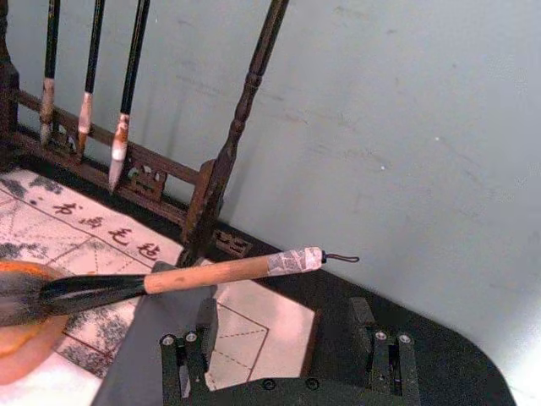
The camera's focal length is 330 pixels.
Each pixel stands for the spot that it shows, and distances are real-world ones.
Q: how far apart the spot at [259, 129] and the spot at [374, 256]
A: 21.9 cm
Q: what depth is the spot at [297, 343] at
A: 31.5 cm
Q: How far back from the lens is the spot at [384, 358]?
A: 12.8 cm
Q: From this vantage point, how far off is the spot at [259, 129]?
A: 41.2 cm
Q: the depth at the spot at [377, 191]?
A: 39.8 cm
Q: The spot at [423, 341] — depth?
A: 39.0 cm
